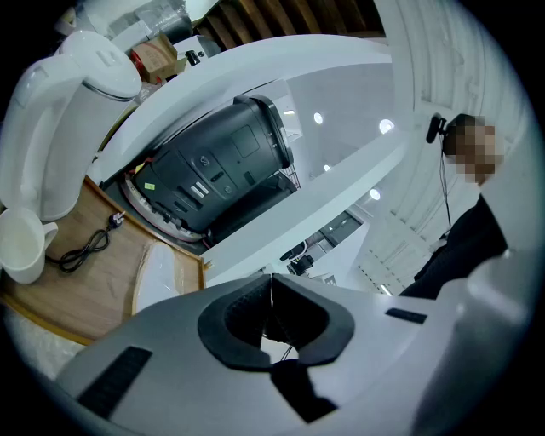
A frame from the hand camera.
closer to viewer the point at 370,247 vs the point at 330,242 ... point at 370,247
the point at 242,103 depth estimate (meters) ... 0.6
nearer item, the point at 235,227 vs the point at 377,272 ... point at 235,227
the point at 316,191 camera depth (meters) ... 0.8
